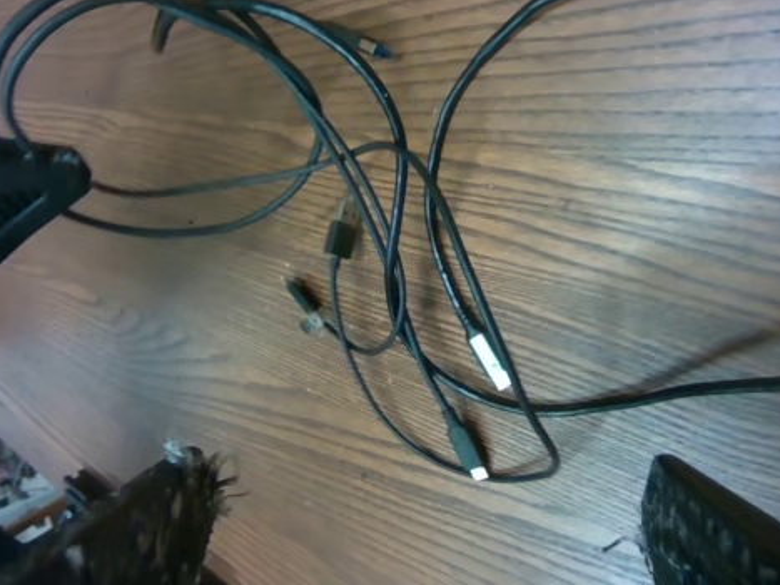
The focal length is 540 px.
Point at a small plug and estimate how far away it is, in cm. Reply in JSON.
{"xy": [465, 443], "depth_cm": 27.7}
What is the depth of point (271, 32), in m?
0.315
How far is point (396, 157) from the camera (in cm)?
27.8
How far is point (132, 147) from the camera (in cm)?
42.0
